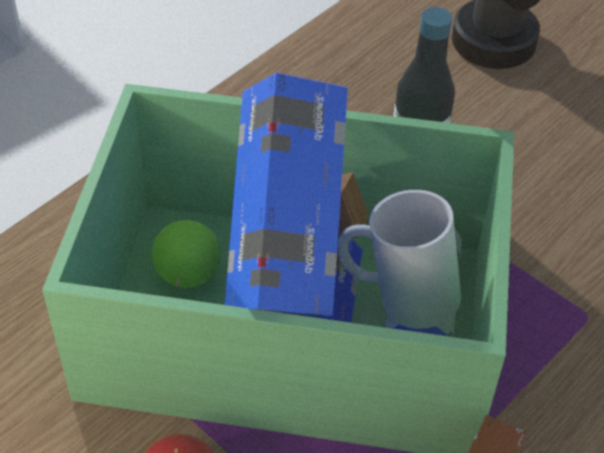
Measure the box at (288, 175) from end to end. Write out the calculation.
Physical size ≈ 19.7 cm
Endpoints: (278, 312), (297, 77)
Size in pixels = √((297 − 278)² + (312 − 77)²) = 236 px
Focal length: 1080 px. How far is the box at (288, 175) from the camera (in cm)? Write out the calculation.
Distance = focal length × physical size / size in pixels = 1080 × 19.7 / 236 = 90.2 cm
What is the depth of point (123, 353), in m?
0.941
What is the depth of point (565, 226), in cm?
117.8
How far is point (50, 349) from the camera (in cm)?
105.8
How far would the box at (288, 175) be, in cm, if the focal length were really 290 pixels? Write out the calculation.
Distance = focal length × physical size / size in pixels = 290 × 19.7 / 236 = 24.2 cm
